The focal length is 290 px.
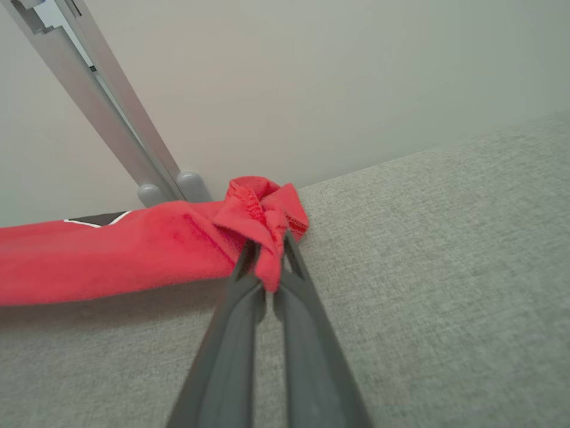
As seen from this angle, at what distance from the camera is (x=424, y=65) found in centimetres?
40.5

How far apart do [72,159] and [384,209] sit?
0.44 m

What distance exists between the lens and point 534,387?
0.10 metres

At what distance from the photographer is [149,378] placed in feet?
0.40

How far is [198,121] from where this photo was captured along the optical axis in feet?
1.32

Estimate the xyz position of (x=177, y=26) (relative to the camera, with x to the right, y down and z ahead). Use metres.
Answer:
(-0.122, -0.215, 0.321)

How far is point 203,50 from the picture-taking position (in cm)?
34.3

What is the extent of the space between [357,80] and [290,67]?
96mm

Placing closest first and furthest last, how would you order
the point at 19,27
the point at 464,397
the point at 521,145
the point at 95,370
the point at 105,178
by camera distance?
the point at 464,397, the point at 95,370, the point at 521,145, the point at 19,27, the point at 105,178

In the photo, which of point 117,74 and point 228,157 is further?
point 228,157

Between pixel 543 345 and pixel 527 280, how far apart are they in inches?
1.03

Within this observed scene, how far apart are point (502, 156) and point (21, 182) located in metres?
0.58

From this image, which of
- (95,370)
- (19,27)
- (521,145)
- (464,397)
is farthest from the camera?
(19,27)

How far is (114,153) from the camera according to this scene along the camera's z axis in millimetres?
410

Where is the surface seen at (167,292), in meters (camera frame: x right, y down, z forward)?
(-0.065, 0.044, 0.159)

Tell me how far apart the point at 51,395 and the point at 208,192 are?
0.38m

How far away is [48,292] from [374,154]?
0.46 metres

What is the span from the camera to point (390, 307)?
12.5 cm

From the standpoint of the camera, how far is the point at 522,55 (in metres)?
0.42

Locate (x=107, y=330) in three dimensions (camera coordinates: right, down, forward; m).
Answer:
(-0.094, 0.062, 0.147)

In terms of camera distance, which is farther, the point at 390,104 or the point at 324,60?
the point at 390,104

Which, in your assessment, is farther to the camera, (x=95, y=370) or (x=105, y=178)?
(x=105, y=178)

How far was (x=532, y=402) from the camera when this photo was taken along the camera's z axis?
0.09 metres
